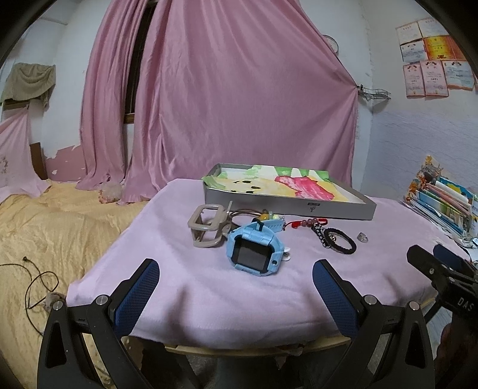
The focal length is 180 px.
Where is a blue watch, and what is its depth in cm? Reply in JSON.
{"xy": [254, 250], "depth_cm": 16.7}
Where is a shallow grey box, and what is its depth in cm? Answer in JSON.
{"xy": [362, 208], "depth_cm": 29.8}
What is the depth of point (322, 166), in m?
1.153
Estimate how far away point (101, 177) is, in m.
1.297
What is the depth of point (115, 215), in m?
0.818
